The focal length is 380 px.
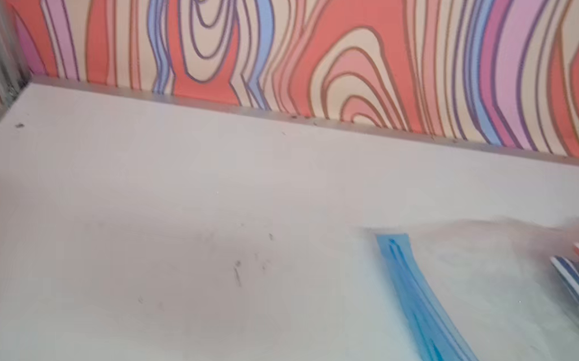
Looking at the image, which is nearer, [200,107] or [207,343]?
[207,343]

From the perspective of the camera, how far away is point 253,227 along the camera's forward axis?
373 millimetres

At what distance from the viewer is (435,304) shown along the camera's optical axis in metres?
0.363

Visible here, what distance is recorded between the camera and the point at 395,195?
0.437 meters

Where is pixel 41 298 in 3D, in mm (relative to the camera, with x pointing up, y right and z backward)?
(-94, -207, -280)

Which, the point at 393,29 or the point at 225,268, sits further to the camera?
the point at 393,29

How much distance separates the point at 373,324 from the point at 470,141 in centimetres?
29.9

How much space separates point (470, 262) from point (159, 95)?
1.275 feet

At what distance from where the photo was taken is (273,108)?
513 mm

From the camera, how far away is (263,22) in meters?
0.441

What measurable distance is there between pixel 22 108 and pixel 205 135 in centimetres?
23.5

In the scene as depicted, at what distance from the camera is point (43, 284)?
0.288 metres

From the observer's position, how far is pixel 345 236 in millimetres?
389

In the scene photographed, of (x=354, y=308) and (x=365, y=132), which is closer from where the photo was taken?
(x=354, y=308)

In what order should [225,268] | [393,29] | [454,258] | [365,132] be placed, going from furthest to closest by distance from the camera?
1. [365,132]
2. [393,29]
3. [454,258]
4. [225,268]

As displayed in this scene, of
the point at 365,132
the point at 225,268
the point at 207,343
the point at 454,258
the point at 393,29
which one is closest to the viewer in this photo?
the point at 207,343

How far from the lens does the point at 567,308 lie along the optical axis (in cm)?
39.0

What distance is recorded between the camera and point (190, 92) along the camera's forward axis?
498 millimetres

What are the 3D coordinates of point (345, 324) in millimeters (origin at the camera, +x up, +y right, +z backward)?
(-111, 42, -332)

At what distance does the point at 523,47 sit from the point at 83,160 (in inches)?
19.16

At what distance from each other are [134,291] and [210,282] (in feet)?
0.217

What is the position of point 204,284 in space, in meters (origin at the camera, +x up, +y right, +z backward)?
(-0.085, -0.075, -0.323)

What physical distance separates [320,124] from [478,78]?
0.178 m
